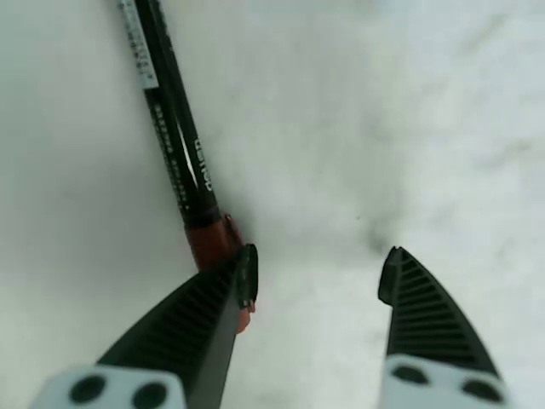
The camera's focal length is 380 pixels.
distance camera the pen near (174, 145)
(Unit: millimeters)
Depth: 118 mm.
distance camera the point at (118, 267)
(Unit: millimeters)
Depth: 144 mm.
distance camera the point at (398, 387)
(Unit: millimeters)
Depth: 73 mm.
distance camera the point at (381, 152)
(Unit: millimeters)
Depth: 127 mm.
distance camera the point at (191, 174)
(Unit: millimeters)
Depth: 121 mm.
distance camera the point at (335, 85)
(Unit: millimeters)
Depth: 119 mm.
